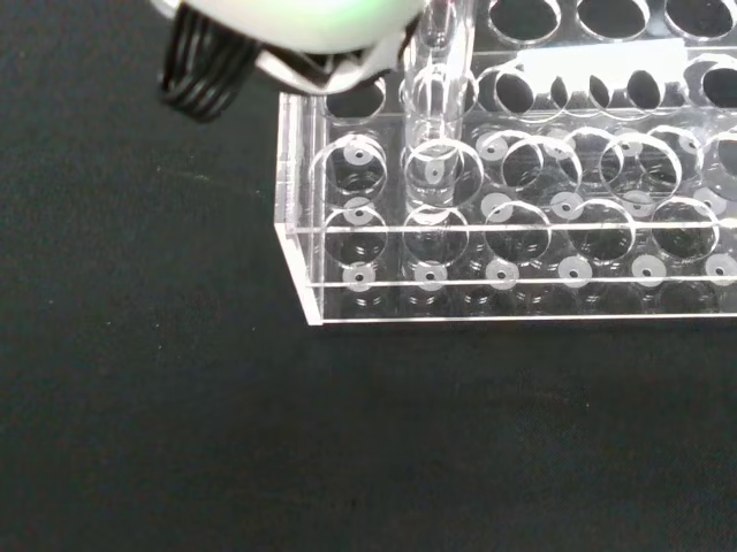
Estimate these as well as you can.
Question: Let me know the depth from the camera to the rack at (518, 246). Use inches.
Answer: 9.3 inches.

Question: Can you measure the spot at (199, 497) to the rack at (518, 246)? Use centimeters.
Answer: 12.9 centimeters.

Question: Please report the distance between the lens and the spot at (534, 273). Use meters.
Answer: 0.234 meters.

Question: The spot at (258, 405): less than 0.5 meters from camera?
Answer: Yes.

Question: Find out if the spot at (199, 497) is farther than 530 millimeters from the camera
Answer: No.

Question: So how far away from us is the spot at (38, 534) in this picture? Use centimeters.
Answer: 21.3 centimeters.

